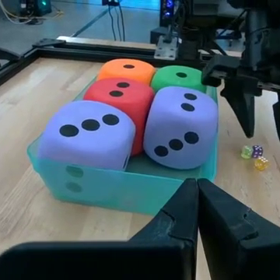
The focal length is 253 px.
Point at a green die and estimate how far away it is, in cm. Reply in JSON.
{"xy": [178, 78], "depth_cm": 37.1}
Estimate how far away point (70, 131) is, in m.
0.240
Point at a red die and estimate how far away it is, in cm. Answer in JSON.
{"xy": [119, 93], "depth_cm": 31.2}
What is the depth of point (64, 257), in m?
0.036
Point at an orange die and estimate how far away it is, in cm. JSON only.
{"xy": [127, 70], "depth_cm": 37.2}
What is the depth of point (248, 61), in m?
0.339
